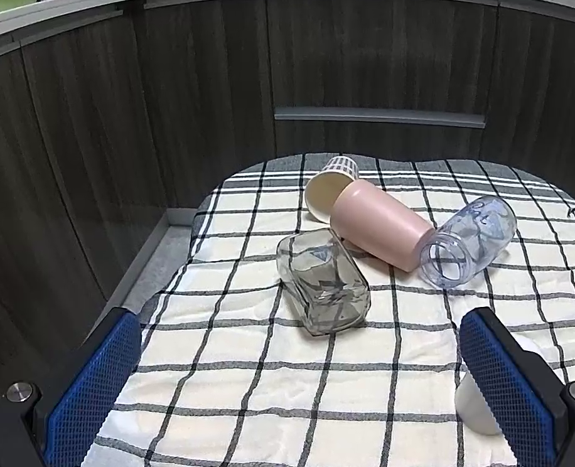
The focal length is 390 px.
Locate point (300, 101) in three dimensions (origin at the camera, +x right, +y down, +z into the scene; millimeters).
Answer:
(33, -354, 994)

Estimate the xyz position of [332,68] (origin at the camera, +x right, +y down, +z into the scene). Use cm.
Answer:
(11.4, -42.3, 92.6)

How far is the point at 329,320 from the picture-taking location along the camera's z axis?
344 mm

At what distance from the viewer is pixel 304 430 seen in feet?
0.92

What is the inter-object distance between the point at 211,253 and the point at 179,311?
98mm

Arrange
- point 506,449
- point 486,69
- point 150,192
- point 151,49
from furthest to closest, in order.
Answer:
point 150,192
point 151,49
point 486,69
point 506,449

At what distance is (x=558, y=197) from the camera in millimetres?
517

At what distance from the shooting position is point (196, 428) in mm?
283

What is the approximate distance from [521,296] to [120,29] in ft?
3.45

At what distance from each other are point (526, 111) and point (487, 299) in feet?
2.62

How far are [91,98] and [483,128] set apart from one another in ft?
3.39

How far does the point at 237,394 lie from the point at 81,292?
0.68m

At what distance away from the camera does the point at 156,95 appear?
103.8 cm

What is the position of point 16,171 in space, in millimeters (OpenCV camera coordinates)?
(-506, -104, 582)

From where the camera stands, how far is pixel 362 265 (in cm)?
43.8

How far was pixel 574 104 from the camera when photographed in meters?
0.84

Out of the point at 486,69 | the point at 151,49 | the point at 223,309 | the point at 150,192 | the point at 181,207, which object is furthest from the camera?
the point at 181,207

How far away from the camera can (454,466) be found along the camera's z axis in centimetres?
23.8

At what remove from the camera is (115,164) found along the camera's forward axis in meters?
0.93

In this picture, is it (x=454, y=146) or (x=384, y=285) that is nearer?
(x=384, y=285)

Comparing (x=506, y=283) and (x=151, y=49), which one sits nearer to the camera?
(x=506, y=283)

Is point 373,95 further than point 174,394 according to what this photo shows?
Yes

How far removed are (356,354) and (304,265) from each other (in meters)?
0.10
